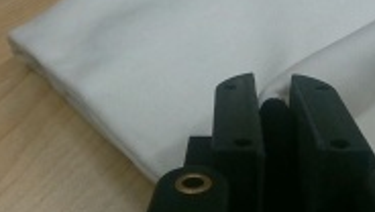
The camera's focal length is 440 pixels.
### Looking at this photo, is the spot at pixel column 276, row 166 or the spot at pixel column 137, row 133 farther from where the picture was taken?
the spot at pixel column 137, row 133

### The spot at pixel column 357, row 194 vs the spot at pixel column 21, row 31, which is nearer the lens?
the spot at pixel column 357, row 194

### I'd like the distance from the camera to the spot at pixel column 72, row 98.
0.171 metres

